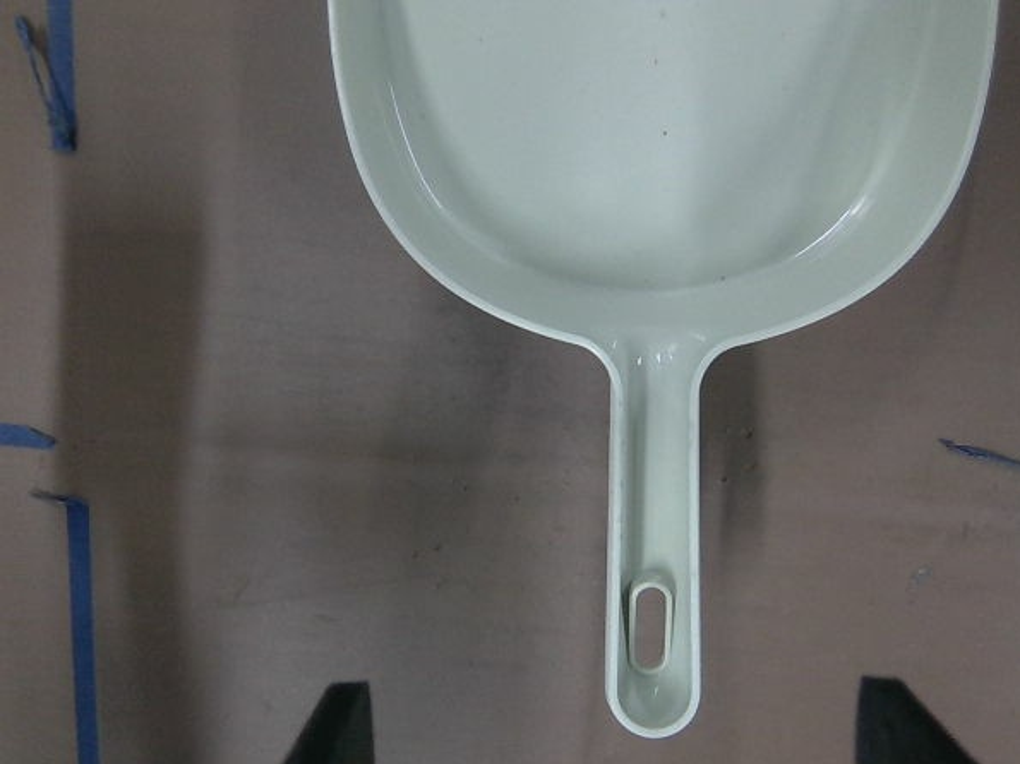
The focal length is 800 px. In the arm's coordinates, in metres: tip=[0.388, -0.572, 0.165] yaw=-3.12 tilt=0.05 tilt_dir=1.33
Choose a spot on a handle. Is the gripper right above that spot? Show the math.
Handle: at (654, 567)
Where the gripper would land: (586, 479)
Gap right in the picture ≈ 0.020 m
Gap up in the picture ≈ -0.010 m
Picture right, in the arm's axes = (cos(yaw), sin(yaw)) = (cos(-3.12), sin(-3.12)) = (-1.000, -0.022)
Picture up, in the arm's axes = (-sin(yaw), cos(yaw)) = (0.022, -1.000)
Move = gap right × picture right + gap up × picture up = 0.020 × (-1.000, -0.022) + (-0.010) × (0.022, -1.000) = (-0.020, 0.010) m
Target = tip + move = (0.388, -0.572) + (-0.020, 0.010) = (0.368, -0.562) m
Distance to move = √((-0.020)² + 0.010²) = 0.022 m
Lined up (within 0.02 m)? 0.022 ≥ 0.02, so no
